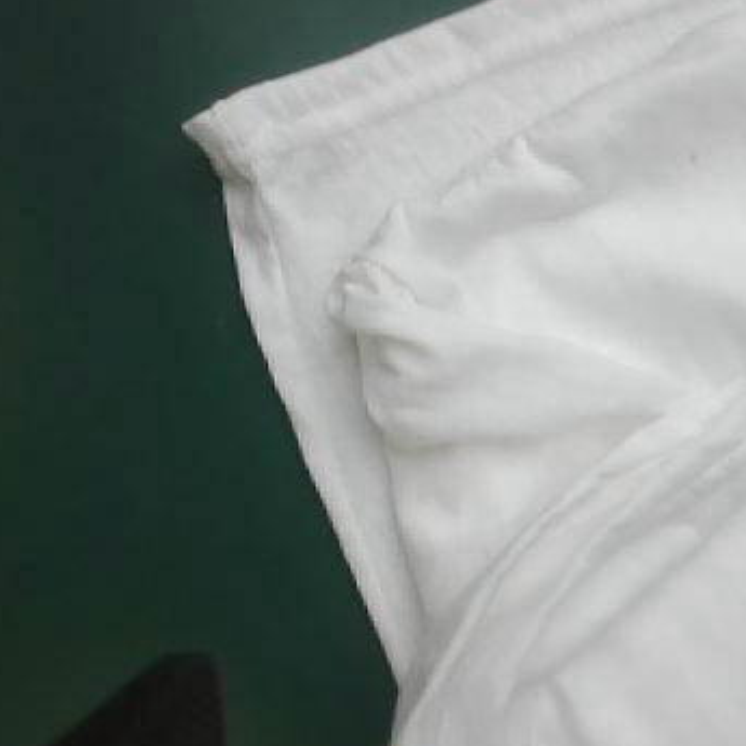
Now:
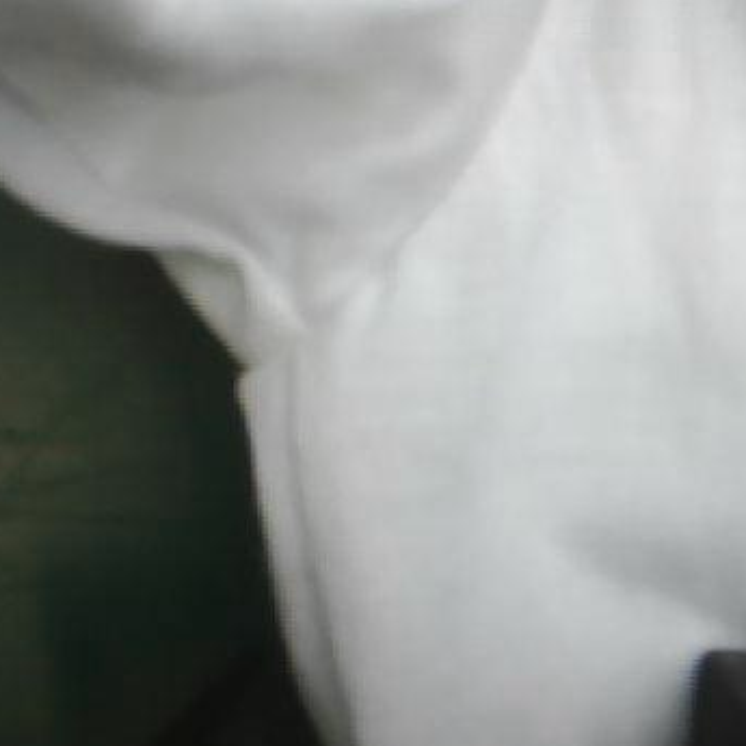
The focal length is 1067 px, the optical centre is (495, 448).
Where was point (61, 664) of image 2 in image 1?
out of view
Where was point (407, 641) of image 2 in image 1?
out of view
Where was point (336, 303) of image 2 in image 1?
out of view
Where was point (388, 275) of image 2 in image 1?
out of view
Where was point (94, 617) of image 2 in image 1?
out of view
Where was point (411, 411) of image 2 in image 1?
out of view
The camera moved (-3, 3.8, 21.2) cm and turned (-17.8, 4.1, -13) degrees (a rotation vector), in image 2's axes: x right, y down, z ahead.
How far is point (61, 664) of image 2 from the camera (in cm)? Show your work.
Same point in image 1: out of view, so can't triangulate
Depth by eye ≈ 11.7 cm
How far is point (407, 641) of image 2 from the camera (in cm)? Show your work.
Same point in image 1: out of view, so can't triangulate
Depth by eye ≈ 10.2 cm
